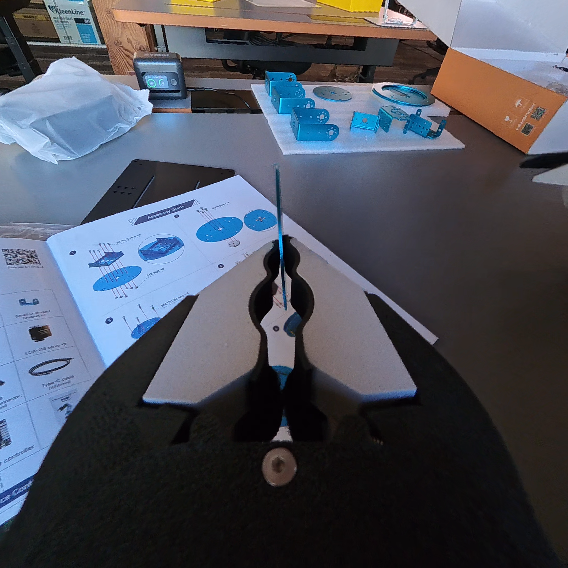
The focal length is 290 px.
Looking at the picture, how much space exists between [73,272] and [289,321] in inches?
7.29

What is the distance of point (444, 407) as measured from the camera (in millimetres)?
65

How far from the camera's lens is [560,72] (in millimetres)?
568

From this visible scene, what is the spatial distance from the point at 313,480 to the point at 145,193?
1.122 ft

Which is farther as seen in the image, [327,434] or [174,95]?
[174,95]

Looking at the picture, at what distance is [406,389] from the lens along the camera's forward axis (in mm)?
68

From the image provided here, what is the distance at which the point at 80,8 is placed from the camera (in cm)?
274.2

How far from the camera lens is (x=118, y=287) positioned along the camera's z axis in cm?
23.6

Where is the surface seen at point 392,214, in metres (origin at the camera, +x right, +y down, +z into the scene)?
(0.129, -0.085, 0.335)

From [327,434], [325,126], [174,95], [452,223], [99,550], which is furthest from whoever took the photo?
[174,95]

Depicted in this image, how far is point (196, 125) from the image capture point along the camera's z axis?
1.421ft

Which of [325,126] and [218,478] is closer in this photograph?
[218,478]

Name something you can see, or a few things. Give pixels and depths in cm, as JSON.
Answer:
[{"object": "open manual", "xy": [100, 300], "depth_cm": 22.7}, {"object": "crumpled white plastic bag", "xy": [63, 112], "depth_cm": 32.2}, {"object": "thin blue disc", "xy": [280, 233], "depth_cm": 13.7}, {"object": "lit screen", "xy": [157, 81], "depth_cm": 45.7}]

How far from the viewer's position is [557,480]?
18.3 centimetres

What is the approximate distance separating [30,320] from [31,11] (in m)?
4.39

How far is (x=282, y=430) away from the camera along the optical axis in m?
0.18

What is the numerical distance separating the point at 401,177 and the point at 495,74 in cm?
32.3

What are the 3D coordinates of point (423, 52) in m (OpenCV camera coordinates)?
(2.024, -3.373, 3.926)
